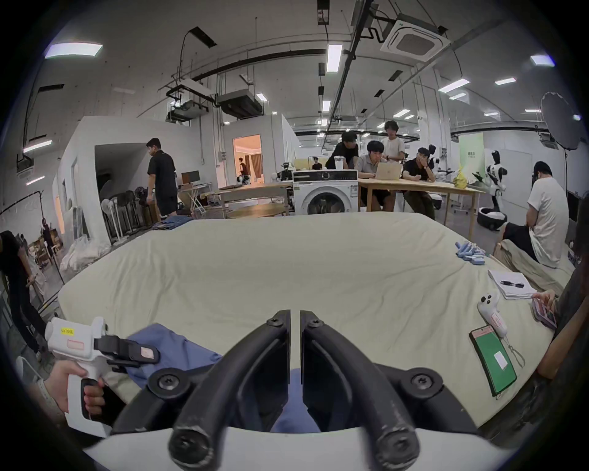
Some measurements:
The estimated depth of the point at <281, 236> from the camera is 79 centimetres.
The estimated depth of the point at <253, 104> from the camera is 459 centimetres.
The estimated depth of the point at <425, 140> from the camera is 445 centimetres.
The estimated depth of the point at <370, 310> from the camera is 33 centimetres.
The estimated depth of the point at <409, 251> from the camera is 54 centimetres.
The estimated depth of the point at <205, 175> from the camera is 559 centimetres.
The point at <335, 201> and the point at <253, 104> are 531 centimetres apart.
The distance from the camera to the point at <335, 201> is 155 centimetres.
